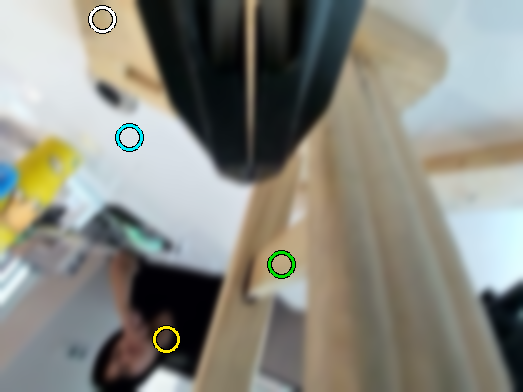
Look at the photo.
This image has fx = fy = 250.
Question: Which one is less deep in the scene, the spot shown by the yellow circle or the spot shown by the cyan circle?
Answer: spot shown by the cyan circle

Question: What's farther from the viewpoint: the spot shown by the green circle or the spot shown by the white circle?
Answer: spot shown by the white circle

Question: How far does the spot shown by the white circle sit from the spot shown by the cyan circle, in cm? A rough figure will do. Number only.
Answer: 19

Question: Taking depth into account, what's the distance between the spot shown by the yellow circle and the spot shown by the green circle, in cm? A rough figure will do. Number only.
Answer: 113

